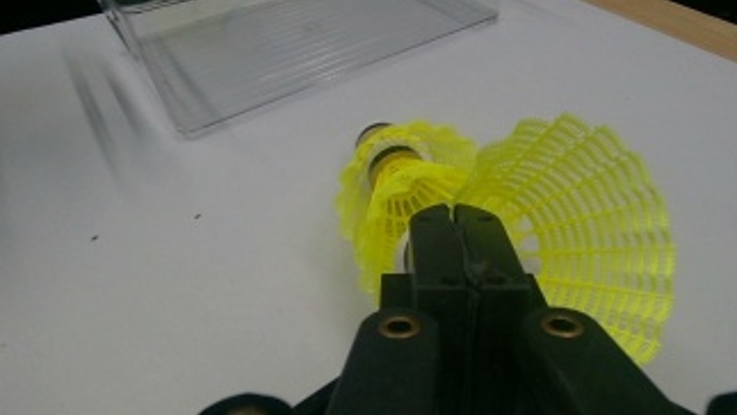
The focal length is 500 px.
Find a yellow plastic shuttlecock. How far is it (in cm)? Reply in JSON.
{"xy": [560, 181], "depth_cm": 17.8}
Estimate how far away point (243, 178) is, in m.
0.26
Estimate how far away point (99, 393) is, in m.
0.18
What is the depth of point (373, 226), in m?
0.18
